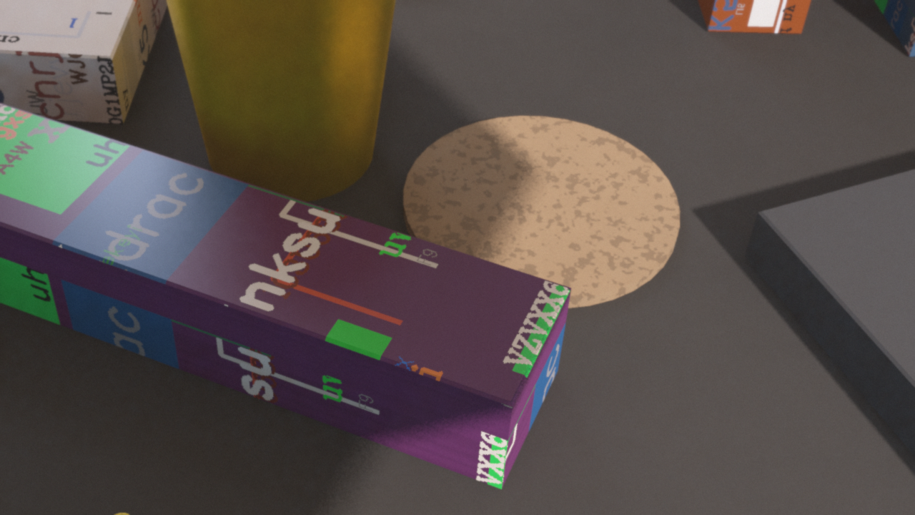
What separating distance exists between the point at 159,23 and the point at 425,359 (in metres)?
0.220

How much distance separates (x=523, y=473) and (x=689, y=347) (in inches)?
2.70

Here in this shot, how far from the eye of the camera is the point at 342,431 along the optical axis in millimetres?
323

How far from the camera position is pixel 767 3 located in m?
0.465

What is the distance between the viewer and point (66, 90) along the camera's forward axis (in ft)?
1.320

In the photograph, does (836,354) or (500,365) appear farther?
(836,354)

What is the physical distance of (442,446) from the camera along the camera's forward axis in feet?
1.015

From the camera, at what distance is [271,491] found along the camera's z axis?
1.010 feet

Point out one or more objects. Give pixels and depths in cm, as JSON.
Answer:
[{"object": "coaster", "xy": [547, 204], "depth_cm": 38.8}]

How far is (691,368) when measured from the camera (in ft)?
1.134

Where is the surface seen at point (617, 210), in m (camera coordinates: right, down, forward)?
(0.052, -0.015, 0.387)

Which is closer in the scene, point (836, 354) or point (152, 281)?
point (152, 281)

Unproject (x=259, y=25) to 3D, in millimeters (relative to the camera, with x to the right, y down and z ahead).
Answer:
(-55, -64, 332)

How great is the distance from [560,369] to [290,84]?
113 mm

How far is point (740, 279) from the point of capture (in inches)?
14.69

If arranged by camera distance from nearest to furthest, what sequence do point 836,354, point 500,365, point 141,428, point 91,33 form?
point 500,365 → point 141,428 → point 836,354 → point 91,33

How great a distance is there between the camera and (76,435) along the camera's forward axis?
31.7cm

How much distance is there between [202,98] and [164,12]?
0.113 m
